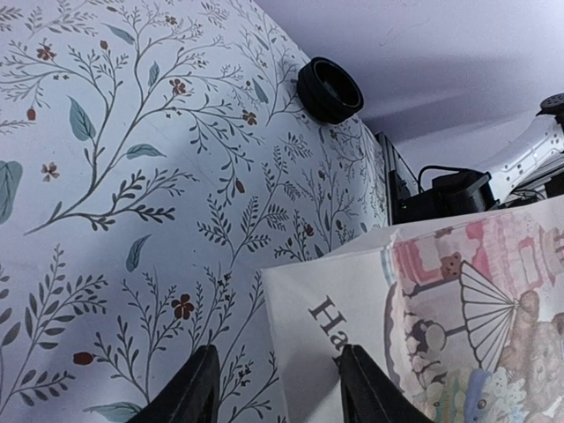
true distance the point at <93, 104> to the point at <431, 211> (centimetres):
43.9
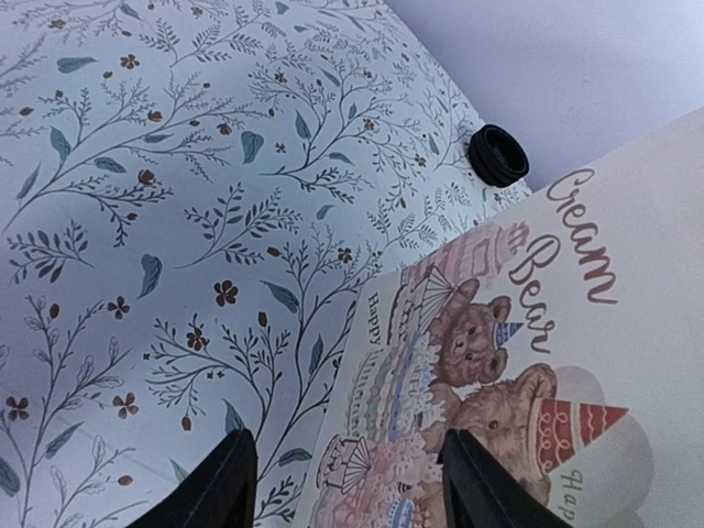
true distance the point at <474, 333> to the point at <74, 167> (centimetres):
24.8
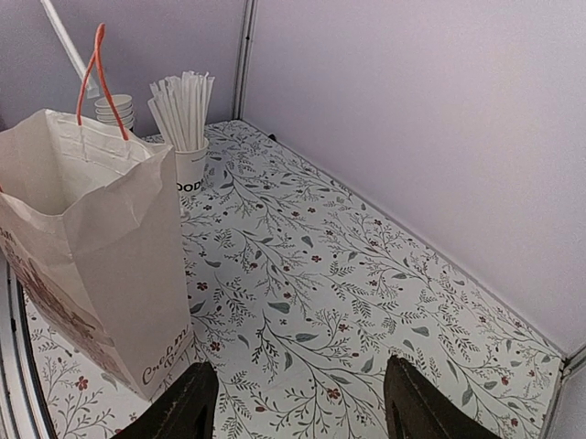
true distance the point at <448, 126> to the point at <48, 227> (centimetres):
61.8
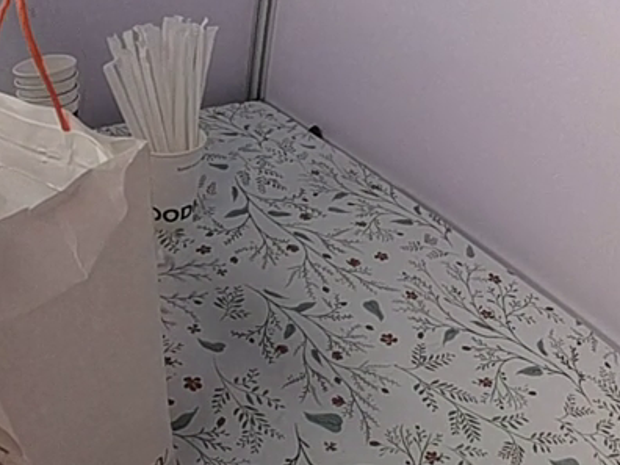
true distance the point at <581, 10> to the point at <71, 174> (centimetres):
55.3
